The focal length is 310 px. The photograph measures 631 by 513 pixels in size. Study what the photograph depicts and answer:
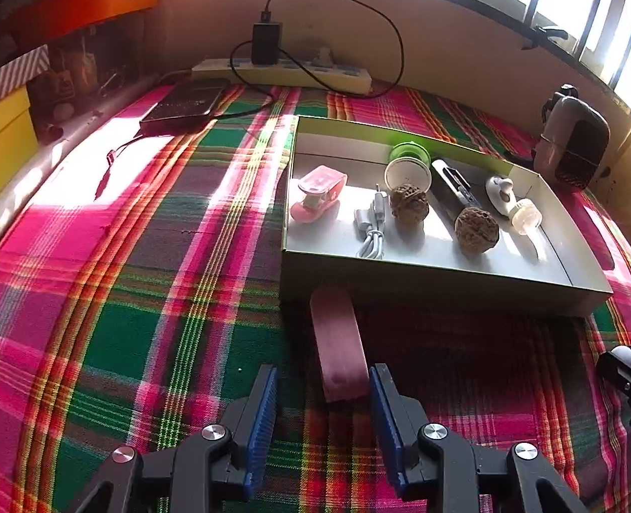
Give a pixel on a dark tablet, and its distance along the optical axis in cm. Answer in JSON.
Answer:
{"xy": [186, 100], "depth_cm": 29.8}

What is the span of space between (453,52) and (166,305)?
57.9 cm

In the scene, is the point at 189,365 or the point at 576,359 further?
the point at 576,359

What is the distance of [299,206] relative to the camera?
184mm

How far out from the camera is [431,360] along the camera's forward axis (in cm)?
14.0

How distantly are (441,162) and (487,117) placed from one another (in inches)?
14.76

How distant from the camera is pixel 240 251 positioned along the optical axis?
6.77 inches

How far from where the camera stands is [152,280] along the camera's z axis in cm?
15.2

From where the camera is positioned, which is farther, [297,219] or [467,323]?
[297,219]

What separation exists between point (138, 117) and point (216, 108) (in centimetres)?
9.4

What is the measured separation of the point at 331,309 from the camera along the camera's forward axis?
129 millimetres

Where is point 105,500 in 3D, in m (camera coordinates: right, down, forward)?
(-0.052, 0.056, 0.043)

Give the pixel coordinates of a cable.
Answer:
(372,228)

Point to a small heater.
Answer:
[573,143]

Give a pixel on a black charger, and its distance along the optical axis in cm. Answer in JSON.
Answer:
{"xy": [266, 45], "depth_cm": 36.3}

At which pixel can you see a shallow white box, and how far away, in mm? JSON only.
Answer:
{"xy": [442, 283], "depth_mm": 139}

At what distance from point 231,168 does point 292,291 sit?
132mm

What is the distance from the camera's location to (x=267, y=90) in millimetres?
367

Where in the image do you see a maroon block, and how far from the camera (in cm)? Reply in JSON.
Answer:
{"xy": [339, 343], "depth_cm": 11.9}

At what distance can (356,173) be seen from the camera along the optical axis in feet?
0.778

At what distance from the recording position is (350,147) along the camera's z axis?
0.792ft

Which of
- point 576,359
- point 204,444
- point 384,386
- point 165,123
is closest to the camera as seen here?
point 204,444

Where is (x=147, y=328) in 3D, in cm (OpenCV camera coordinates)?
(-8.3, 3.3, 13.3)
